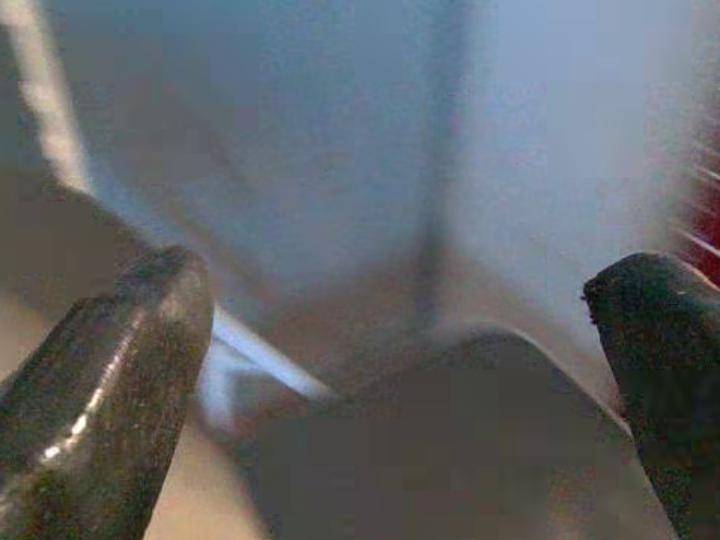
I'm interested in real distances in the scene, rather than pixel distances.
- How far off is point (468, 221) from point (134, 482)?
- About 73.9 centimetres.
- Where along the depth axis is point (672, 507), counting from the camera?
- About 7.9 centimetres.
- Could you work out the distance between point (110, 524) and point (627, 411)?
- About 7.1 centimetres.
